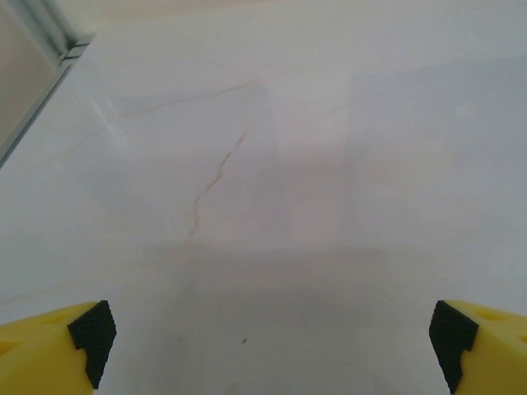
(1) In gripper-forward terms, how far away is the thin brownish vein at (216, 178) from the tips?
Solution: 0.135 m
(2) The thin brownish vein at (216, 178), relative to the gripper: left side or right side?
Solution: Left
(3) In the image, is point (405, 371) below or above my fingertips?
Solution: Below
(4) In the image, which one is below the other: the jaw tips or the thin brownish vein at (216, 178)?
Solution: The jaw tips
